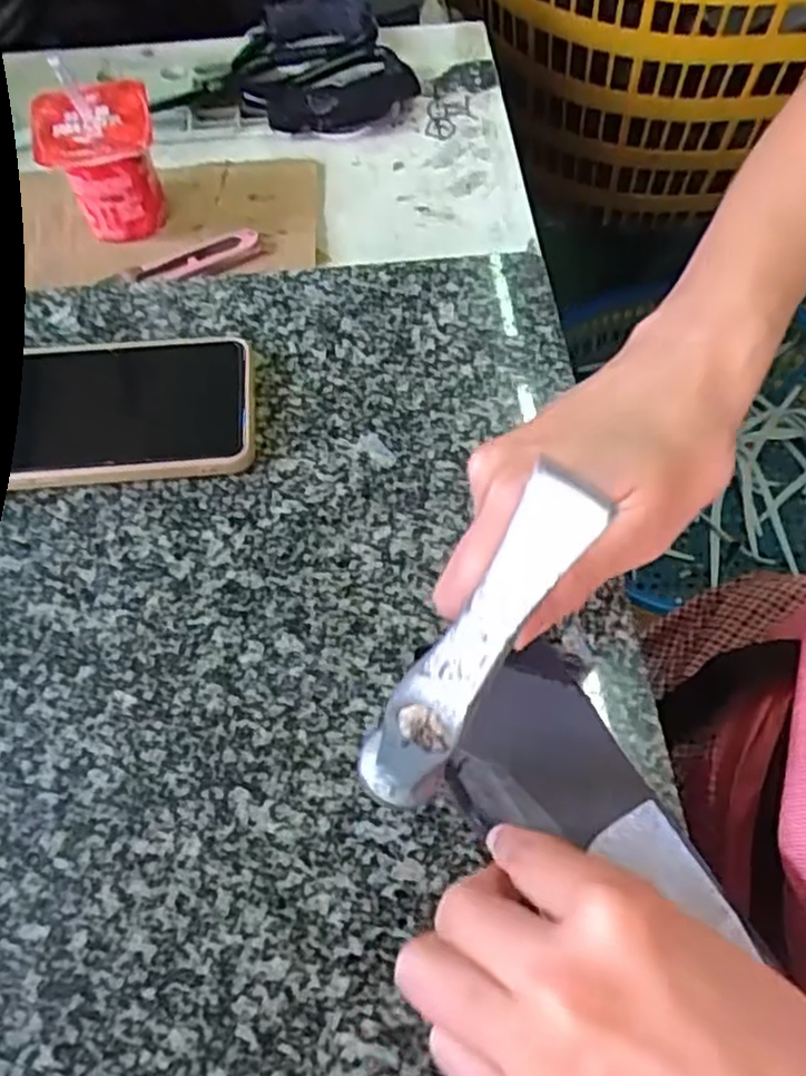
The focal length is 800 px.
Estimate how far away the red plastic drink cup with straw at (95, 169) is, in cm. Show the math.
Endpoints: (85, 85), (112, 242)
Real span ≈ 9.1 cm
Span in the image = √((112 - 85)² + (242 - 85)²) = 159 px
Depth = focal length × real span / span in the image = 800 × 9.1 / 159 = 45.8 cm
